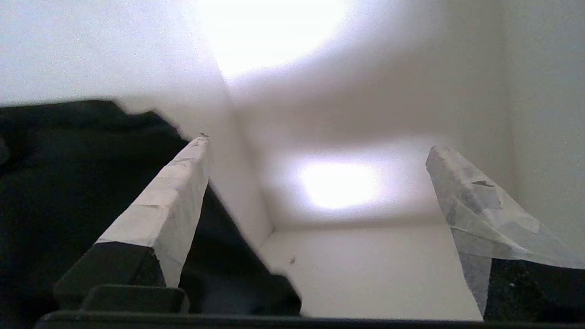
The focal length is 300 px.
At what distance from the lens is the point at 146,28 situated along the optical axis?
0.418m

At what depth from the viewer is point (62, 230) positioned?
24.3 centimetres

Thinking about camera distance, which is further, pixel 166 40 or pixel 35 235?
pixel 166 40

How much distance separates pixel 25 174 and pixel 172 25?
0.319m

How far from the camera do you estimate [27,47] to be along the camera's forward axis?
29.5cm

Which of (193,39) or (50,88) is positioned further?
(193,39)

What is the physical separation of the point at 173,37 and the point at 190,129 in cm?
14.4

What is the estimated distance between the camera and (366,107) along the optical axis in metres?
0.440

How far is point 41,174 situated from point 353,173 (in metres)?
0.411

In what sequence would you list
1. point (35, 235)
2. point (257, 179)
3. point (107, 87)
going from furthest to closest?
point (257, 179) → point (107, 87) → point (35, 235)

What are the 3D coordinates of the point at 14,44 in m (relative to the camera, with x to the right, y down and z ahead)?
(-0.274, -0.120, 0.287)

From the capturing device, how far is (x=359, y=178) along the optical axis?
0.507m

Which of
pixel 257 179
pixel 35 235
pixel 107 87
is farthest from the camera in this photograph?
pixel 257 179

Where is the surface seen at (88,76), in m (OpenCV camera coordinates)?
(-0.242, -0.106, 0.344)

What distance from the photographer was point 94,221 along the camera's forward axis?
0.261 metres

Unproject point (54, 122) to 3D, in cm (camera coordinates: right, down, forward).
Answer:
(-20.8, -3.8, 25.4)

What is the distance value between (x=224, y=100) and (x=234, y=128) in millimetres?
55

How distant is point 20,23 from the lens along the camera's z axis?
0.962 feet

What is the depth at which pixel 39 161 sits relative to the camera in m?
0.240

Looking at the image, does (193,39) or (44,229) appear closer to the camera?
(44,229)

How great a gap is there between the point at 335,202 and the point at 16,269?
1.428 ft

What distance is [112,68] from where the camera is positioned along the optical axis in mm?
370
